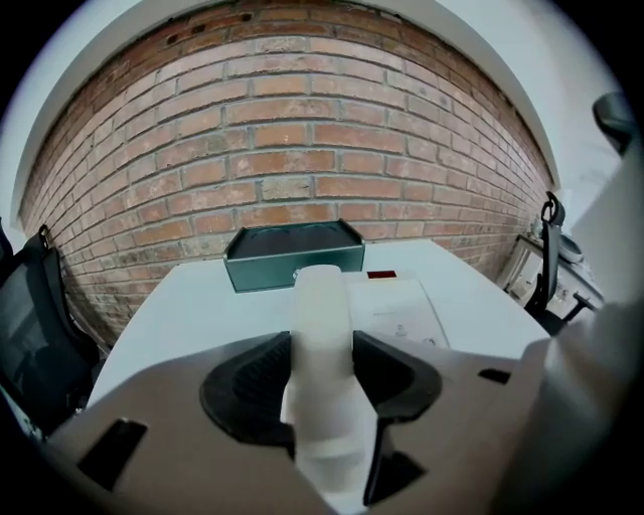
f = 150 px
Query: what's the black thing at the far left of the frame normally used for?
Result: sitting on
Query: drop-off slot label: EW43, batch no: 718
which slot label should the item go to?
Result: EW43
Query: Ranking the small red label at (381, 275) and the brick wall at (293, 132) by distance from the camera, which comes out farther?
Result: The brick wall.
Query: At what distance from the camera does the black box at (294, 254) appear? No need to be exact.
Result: 248 millimeters.
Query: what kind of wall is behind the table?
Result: exposed red brick
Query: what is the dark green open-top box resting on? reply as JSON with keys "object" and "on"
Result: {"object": "dark green open-top box", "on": "white table"}
